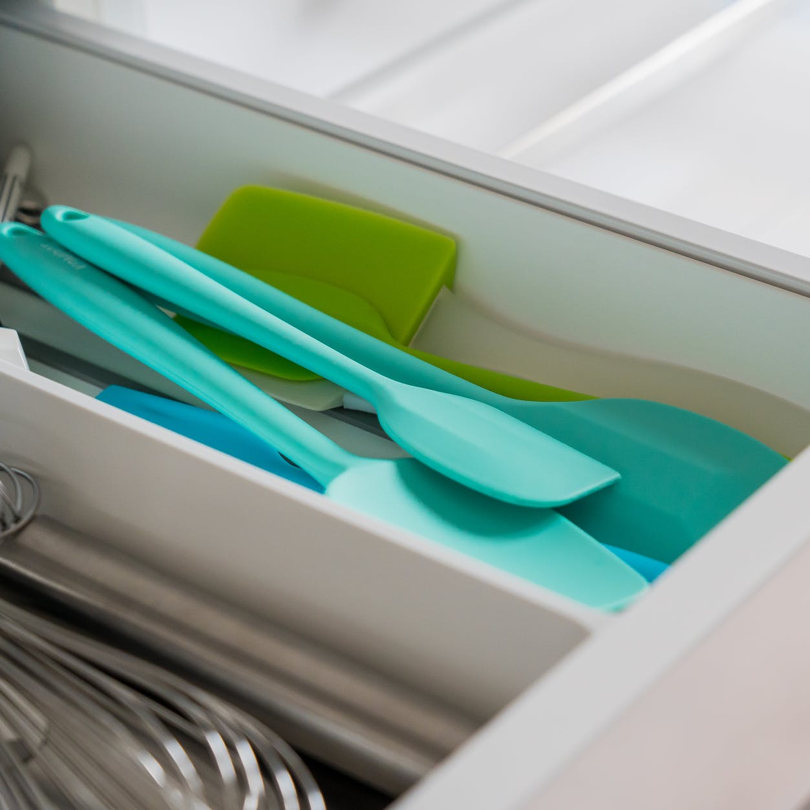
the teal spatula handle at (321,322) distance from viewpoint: 67.2 cm.
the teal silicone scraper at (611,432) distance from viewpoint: 64.4 cm.
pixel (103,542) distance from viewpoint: 56.8 cm.
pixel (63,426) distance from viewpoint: 55.8 cm.
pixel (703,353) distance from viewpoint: 66.0 cm.
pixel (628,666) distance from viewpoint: 45.4 cm.
